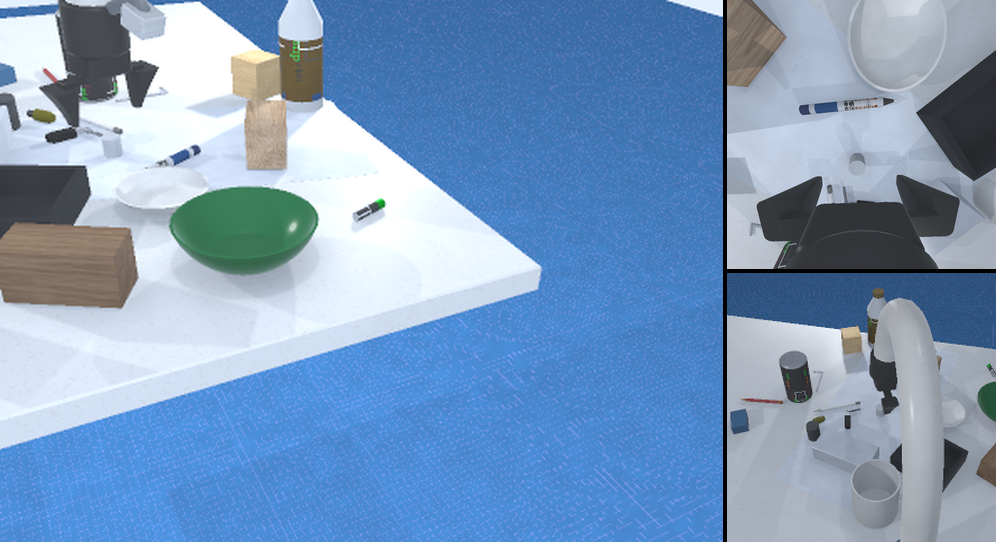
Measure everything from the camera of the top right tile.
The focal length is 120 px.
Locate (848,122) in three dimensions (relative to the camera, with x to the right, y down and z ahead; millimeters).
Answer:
(-18, -16, 167)

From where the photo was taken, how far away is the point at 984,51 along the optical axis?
0.483 ft

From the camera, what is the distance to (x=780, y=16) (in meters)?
0.131

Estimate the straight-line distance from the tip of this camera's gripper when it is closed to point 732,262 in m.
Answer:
0.341

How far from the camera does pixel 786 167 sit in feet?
0.602

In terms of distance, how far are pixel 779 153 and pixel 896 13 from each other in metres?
0.225

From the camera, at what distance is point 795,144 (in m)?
0.173

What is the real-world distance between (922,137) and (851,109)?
0.109 meters

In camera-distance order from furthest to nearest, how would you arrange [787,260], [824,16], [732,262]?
[732,262] → [787,260] → [824,16]

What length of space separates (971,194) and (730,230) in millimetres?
426

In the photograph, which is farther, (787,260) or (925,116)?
(787,260)

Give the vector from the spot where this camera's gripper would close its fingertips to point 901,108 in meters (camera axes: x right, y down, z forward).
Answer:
(0.056, -0.085, 0.029)

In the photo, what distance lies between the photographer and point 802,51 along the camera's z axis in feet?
0.461

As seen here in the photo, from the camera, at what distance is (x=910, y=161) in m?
0.188

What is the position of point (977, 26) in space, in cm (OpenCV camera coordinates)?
(13.2, -12.3, 13.9)

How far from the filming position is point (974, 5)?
5.26 inches

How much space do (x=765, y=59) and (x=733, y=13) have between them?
5.4cm

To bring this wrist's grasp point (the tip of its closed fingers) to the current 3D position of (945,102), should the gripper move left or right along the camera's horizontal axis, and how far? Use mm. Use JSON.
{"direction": "right", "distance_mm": 94}

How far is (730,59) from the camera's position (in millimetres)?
107

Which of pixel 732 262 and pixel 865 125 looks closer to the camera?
pixel 865 125

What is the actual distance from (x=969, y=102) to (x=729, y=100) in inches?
12.09

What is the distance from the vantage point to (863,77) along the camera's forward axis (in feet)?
0.433

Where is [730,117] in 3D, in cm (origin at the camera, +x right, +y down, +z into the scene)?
(-17.0, -2.2, 15.9)

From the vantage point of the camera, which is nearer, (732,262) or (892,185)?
(892,185)

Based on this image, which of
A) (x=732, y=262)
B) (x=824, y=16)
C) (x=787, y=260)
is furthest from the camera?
(x=732, y=262)

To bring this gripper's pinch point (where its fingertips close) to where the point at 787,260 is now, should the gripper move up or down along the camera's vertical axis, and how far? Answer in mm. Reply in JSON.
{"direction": "down", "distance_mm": 149}

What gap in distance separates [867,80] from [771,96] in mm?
121
